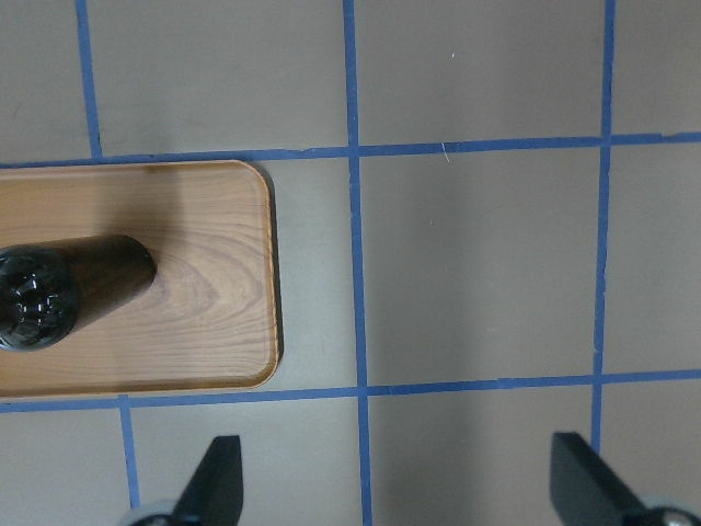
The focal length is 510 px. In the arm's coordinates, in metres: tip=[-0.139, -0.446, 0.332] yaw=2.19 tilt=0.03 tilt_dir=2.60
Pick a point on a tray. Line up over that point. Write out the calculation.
Tray: at (200, 331)
Going straight down, the gripper lands at: (359, 287)
Gap right in the image ≈ -0.159 m
Gap up in the image ≈ -0.040 m
Image right, in the arm's axes = (cos(yaw), sin(yaw)) = (cos(2.19), sin(2.19)) = (-0.580, 0.814)
Image up, in the arm's axes = (-sin(yaw), cos(yaw)) = (-0.814, -0.580)
Move = gap right × image right + gap up × image up = -0.159 × (-0.580, 0.814) + (-0.040) × (-0.814, -0.580) = (0.125, -0.106) m
Target = tip + move = (-0.139, -0.446) + (0.125, -0.106) = (-0.014, -0.552) m
Length of the move = √(0.125² + (-0.106)²) = 0.164 m
Already lined up (within 0.02 m)? 0.164 ≥ 0.02, so no
